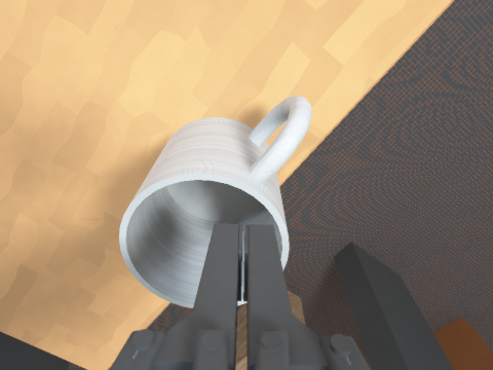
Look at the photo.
Is the mug seen at [193, 207] still farther away than 22 centimetres along the line the tool tip is pointing? no
Side offset from my fingertips to the point at [294, 127]? Measure in cm. Tell me briefly. Estimate: 2.0 centimetres right.
what's the side-to-side gap from the fingers to the mug seen at [193, 207]
Measure in cm. Tell me briefly. I'd say 3.5 centimetres left.
Exercise: find the lateral displacement from the fingertips to the point at [89, 202]. Measure in cm. Tell me briefly. Roughly 10.8 centimetres left for the point at [89, 202].
